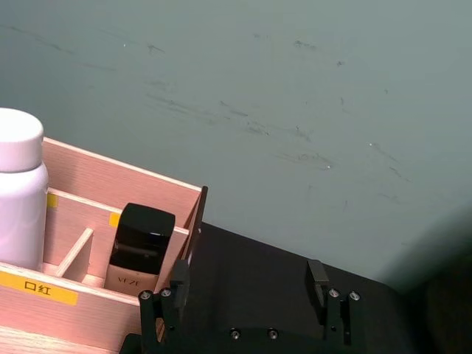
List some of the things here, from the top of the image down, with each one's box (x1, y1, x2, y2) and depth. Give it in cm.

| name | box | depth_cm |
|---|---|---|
| white bottle | [0, 108, 48, 271] | 17.6 |
| wooden organizer box | [0, 138, 207, 354] | 19.5 |

